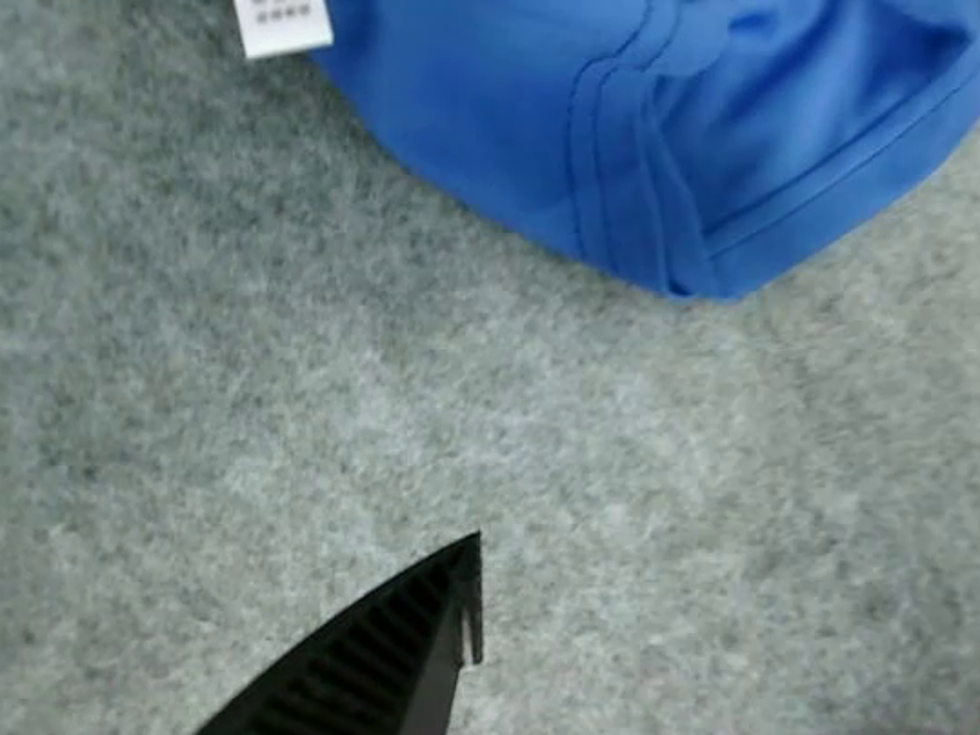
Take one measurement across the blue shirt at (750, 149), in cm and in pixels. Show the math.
Physical size ~ 12.6 cm
Edges: (388, 149), (951, 149)
Apparent size = 951 - 388 = 563 px
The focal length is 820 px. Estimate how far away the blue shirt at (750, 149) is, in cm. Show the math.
Depth = focal length * physical size / apparent size = 820 * 12.6 / 563 = 18.4 cm
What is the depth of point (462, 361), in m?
0.17
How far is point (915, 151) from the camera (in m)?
0.19
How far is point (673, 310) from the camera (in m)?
0.18
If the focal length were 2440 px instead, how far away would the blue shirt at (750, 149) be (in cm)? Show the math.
Depth = focal length * physical size / apparent size = 2440 * 12.6 / 563 = 54.6 cm
